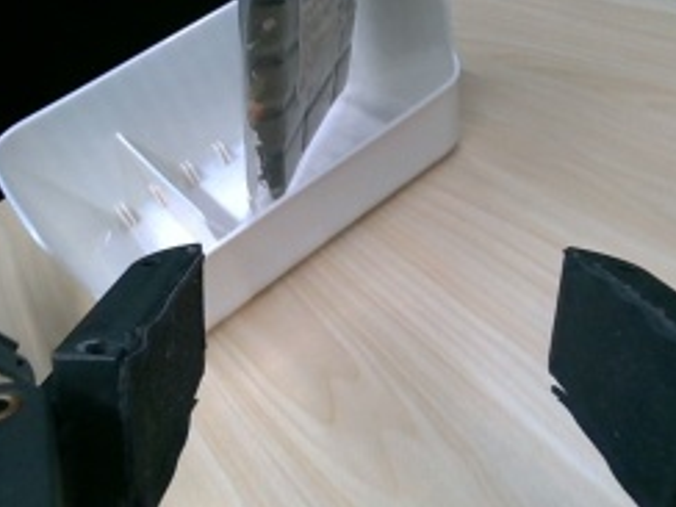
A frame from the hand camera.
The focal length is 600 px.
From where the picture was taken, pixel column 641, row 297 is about 3.2 inches away.
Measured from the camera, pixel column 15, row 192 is 11.8 inches away.
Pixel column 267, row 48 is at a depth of 9.2 inches.
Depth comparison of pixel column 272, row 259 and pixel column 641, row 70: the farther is pixel column 641, row 70.
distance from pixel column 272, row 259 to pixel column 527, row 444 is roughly 5.6 inches
